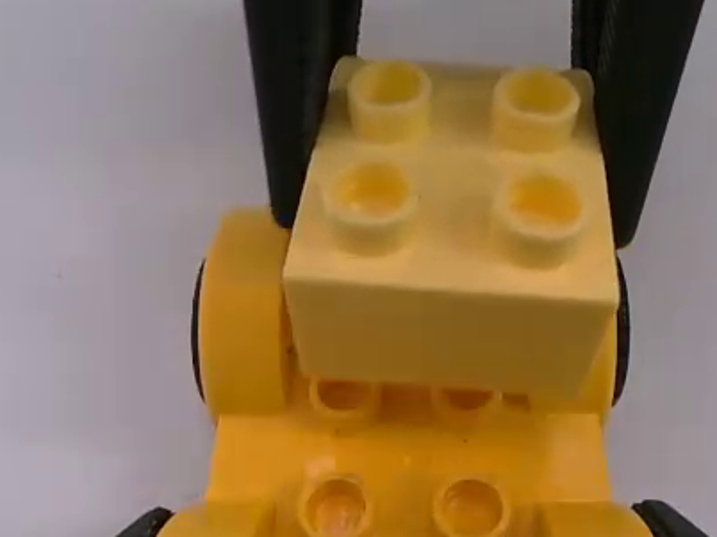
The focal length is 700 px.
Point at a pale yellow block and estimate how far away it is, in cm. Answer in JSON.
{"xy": [450, 263], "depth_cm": 6.9}
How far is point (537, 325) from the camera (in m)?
0.070
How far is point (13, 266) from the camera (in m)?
0.137
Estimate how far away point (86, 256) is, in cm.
13.8
